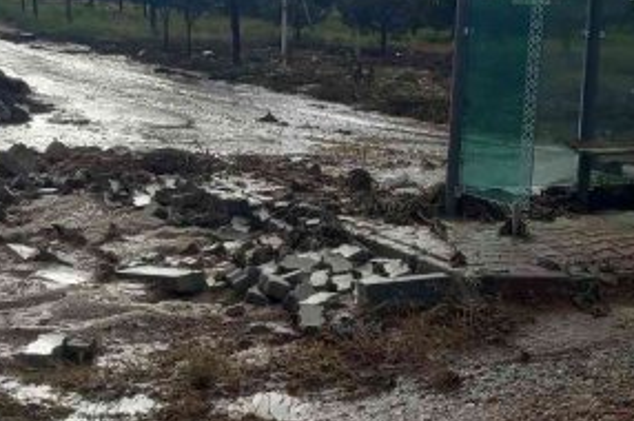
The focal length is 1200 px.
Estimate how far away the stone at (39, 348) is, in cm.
721.5
